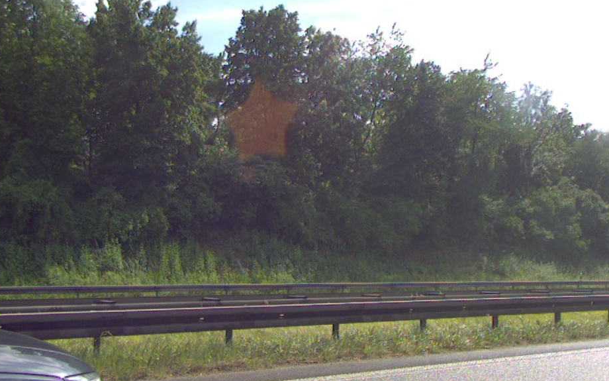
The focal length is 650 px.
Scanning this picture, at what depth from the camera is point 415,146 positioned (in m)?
53.1

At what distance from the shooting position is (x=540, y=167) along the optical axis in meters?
68.5

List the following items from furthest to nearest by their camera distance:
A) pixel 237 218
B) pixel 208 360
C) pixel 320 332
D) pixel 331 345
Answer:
pixel 237 218 → pixel 320 332 → pixel 331 345 → pixel 208 360

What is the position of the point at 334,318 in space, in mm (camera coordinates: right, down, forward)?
(450, 1921, 10343)

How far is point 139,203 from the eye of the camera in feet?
124

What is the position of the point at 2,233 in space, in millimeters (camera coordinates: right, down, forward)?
(-15407, 2040, 31394)

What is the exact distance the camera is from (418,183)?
53.3m

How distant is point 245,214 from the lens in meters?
42.7

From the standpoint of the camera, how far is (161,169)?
4076cm

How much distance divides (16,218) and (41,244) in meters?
1.81

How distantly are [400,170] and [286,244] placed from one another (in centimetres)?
1471

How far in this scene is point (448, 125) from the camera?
54709 millimetres

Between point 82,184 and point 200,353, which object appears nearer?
point 200,353

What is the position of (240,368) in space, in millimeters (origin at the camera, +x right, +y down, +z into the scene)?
(-796, 2141, 8033)

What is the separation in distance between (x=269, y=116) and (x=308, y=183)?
5922 millimetres

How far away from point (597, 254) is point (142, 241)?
49.2 meters

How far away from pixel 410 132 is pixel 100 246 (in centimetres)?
2730

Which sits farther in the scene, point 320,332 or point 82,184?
point 82,184

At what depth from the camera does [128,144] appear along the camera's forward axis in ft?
123

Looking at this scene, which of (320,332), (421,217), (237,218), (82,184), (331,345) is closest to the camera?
(331,345)

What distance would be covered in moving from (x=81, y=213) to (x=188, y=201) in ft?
23.9

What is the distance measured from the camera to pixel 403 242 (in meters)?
52.0

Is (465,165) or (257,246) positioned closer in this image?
(257,246)
